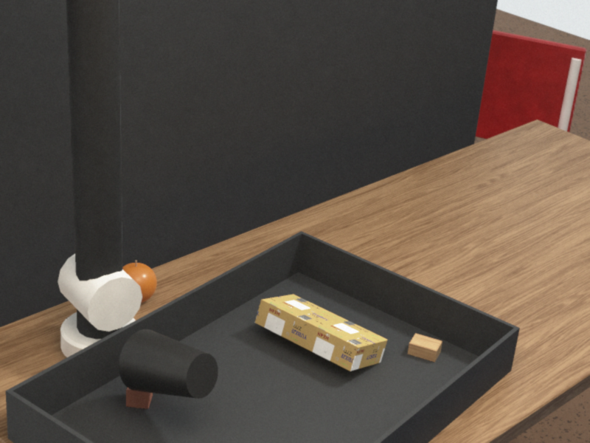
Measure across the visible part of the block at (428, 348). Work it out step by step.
Real span ≈ 4.6 cm
Opposite edges: (409, 343), (439, 352)
Span in the image = sqrt((439 - 409)^2 + (352 - 343)^2) = 31 px
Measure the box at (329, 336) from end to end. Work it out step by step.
Real span ≈ 19.4 cm
Opposite edges: (260, 303), (381, 361)
Span in the image = sqrt((381 - 260)^2 + (361 - 303)^2) = 134 px
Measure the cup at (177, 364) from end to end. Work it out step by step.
Real span ≈ 12.9 cm
Opposite edges: (119, 357), (217, 369)
Span in the image = sqrt((217 - 119)^2 + (369 - 357)^2) = 99 px
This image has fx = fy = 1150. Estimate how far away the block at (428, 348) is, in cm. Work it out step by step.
Distance = focal length * real span / span in the image = 1150 * 4.6 / 31 = 170.6 cm
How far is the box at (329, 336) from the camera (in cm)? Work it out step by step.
Distance = focal length * real span / span in the image = 1150 * 19.4 / 134 = 166.5 cm
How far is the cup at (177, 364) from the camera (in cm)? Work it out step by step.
Distance = focal length * real span / span in the image = 1150 * 12.9 / 99 = 149.8 cm
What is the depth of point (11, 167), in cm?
179.4
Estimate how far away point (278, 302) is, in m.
1.700
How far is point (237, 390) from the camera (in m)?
1.591
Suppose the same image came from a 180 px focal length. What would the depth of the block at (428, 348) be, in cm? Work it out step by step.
Distance = focal length * real span / span in the image = 180 * 4.6 / 31 = 26.7 cm
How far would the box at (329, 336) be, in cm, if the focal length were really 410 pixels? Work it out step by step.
Distance = focal length * real span / span in the image = 410 * 19.4 / 134 = 59.4 cm
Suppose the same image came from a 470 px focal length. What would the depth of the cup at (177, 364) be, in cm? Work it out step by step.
Distance = focal length * real span / span in the image = 470 * 12.9 / 99 = 61.2 cm
